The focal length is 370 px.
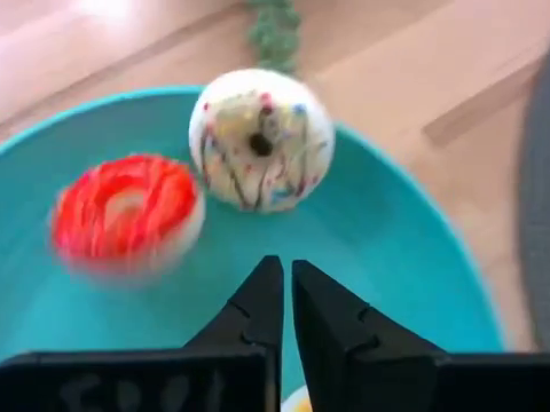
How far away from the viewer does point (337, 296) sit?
8.0 centimetres

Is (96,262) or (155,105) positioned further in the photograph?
(155,105)

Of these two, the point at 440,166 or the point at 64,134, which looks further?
the point at 440,166

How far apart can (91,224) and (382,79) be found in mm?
133

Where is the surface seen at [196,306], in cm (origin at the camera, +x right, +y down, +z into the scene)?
(-2.9, 3.7, 13.6)

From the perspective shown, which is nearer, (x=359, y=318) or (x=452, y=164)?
(x=359, y=318)

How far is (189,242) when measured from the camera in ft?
0.393

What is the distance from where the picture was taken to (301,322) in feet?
0.290

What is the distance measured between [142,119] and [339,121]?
8.1cm

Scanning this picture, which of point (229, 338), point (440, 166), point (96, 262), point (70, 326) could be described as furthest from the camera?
point (440, 166)

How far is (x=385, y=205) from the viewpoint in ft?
0.471

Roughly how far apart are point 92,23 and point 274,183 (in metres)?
0.122

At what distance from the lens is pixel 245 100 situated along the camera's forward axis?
4.29 inches

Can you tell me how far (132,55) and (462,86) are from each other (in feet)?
0.483

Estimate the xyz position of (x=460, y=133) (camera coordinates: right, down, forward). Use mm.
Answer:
(79, -31, 163)

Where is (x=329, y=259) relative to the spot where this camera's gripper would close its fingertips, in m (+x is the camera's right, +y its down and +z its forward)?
(0.016, 0.000, 0.033)

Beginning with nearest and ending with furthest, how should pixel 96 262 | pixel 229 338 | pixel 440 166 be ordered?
1. pixel 229 338
2. pixel 96 262
3. pixel 440 166

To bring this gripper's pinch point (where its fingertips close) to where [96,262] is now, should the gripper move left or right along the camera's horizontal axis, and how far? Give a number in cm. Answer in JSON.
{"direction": "left", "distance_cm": 5.8}

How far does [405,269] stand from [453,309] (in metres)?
0.021

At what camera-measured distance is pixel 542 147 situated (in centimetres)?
16.2

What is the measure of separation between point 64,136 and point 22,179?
2.2 centimetres

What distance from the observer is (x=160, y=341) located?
0.436 ft

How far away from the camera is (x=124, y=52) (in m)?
0.162

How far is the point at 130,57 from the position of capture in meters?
0.161

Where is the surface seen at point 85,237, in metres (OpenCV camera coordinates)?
(-0.057, 0.009, 0.108)

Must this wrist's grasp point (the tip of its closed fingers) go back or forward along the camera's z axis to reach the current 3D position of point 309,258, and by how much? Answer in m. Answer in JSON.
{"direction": "forward", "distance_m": 0.033}

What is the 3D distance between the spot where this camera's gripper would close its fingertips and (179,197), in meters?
0.041
